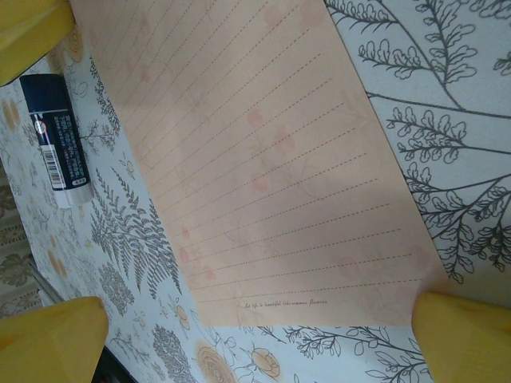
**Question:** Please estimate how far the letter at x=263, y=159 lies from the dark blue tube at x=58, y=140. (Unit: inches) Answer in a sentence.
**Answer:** The real-world distance between the letter at x=263, y=159 and the dark blue tube at x=58, y=140 is approximately 7.2 in.

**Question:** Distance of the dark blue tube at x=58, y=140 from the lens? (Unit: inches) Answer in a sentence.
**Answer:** The estimated depth of the dark blue tube at x=58, y=140 from the camera is 8.8 in.

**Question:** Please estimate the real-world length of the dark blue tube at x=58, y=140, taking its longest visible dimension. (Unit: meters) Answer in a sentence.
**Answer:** The true length of the dark blue tube at x=58, y=140, not its pixel size, is 0.095 m.

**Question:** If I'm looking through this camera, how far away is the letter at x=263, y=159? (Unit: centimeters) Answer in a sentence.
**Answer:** Measured from the camera, the letter at x=263, y=159 is 11.7 cm away.

